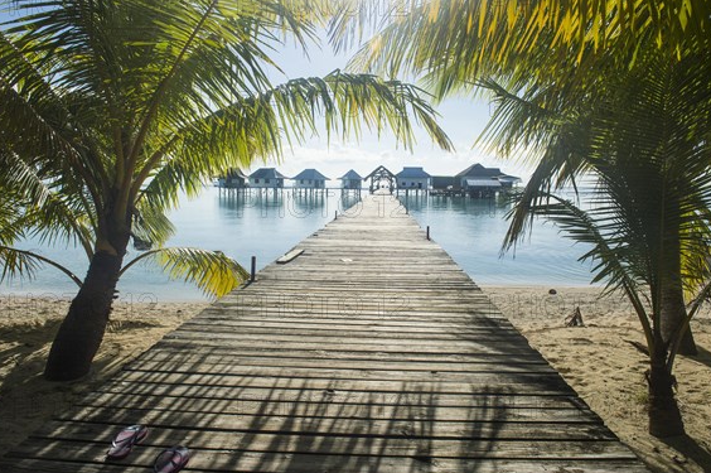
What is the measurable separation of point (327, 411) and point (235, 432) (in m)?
0.50

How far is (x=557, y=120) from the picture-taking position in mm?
4633

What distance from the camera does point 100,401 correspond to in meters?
2.55

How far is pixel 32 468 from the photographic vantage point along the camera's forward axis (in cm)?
194

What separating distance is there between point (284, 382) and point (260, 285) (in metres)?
2.96

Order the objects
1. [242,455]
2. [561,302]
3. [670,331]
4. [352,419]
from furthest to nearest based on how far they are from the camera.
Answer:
[561,302] > [670,331] > [352,419] > [242,455]

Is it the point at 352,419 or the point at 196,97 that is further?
the point at 196,97

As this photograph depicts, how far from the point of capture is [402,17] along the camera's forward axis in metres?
4.11

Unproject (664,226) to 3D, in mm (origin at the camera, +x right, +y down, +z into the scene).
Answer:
(2617, -85, 3916)

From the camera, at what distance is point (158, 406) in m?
2.54

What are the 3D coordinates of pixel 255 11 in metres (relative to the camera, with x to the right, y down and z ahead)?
(-1.01, -2.27, 4.74)

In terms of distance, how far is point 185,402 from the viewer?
261 cm

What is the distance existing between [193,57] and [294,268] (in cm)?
336

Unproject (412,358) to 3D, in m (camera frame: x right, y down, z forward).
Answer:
(0.42, 0.89, 3.39)

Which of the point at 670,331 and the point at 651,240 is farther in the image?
the point at 670,331

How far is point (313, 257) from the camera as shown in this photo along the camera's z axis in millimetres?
8171

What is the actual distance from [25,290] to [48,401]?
57.6 ft

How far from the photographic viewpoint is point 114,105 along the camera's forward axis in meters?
5.11

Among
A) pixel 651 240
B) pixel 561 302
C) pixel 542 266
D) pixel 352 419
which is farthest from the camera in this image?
pixel 542 266

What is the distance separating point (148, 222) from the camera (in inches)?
340

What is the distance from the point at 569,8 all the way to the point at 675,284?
3.00 meters

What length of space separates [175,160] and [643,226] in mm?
6285

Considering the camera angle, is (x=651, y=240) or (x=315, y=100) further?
(x=315, y=100)
